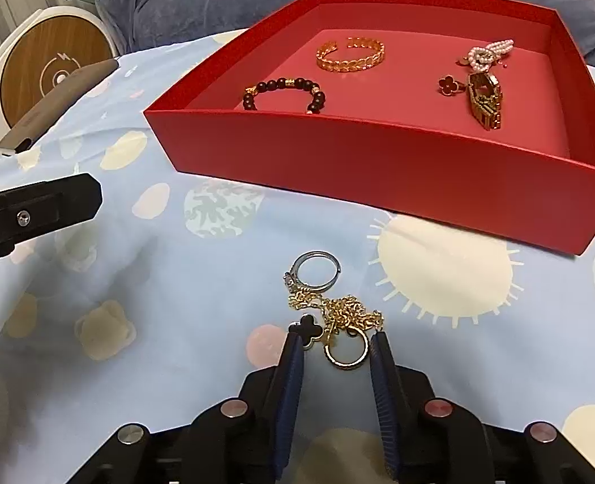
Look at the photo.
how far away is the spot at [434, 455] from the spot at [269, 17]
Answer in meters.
0.310 m
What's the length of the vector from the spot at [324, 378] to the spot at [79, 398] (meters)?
0.124 m
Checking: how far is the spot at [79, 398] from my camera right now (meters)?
0.137 m
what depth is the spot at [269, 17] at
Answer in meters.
0.253 m
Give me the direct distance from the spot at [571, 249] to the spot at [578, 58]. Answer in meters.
0.128 m
